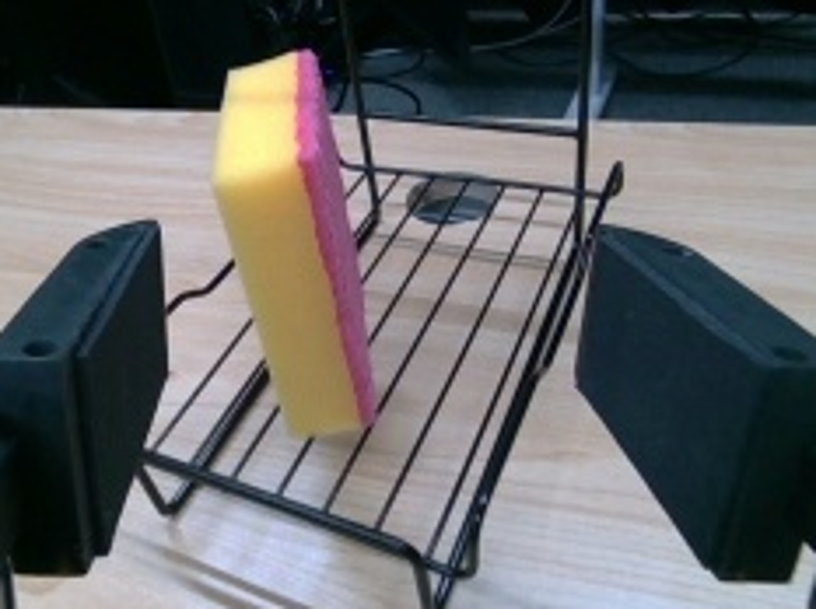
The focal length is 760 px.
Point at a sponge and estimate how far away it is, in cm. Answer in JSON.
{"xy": [278, 183], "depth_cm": 19.9}
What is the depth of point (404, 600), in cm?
24.5
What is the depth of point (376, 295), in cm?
36.4
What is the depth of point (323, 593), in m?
0.253
